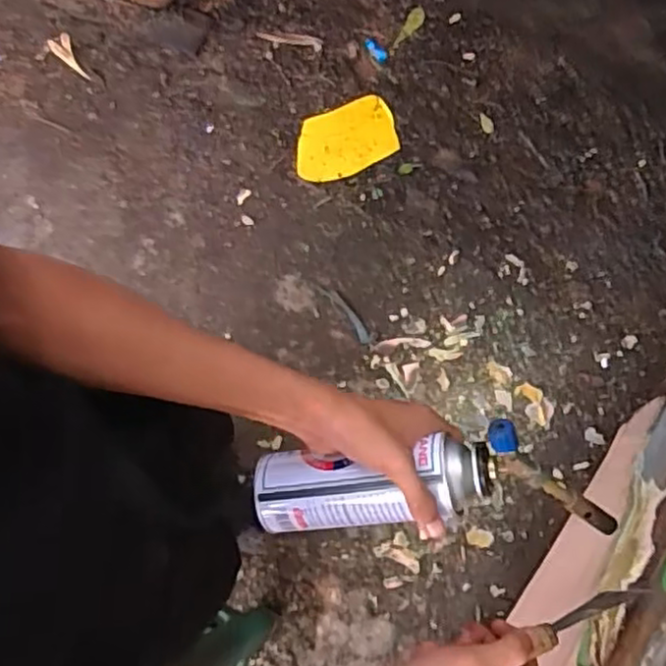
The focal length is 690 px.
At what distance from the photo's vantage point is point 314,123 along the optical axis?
55.96 inches

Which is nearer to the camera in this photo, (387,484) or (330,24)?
(387,484)

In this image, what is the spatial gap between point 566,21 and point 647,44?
0.517ft

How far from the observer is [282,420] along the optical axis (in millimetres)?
505

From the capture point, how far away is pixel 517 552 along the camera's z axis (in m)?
1.259

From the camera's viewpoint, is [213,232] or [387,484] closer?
[387,484]

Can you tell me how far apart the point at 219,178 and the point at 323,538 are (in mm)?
739

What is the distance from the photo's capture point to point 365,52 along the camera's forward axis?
1.453 meters

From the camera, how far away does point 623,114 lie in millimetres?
1421

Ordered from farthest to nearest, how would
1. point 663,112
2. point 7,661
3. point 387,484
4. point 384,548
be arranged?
point 663,112
point 384,548
point 387,484
point 7,661

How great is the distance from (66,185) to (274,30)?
1.782ft

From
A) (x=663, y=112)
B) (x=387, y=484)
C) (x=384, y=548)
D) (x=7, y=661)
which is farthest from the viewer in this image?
(x=663, y=112)

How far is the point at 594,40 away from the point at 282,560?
1.158 m

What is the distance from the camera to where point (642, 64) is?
1.328m

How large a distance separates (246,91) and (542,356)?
0.808 m

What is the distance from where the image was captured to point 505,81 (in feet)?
4.696

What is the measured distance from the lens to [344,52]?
145.0cm

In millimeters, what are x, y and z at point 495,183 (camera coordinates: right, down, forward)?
(327, -301, 1390)

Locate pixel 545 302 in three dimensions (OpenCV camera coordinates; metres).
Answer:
(0.413, -0.060, 1.342)

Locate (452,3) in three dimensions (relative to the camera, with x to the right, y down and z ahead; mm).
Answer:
(246, -679, 1426)

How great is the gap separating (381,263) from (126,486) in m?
0.942

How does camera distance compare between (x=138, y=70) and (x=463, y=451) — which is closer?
(x=463, y=451)

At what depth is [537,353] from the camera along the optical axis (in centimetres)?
132.6
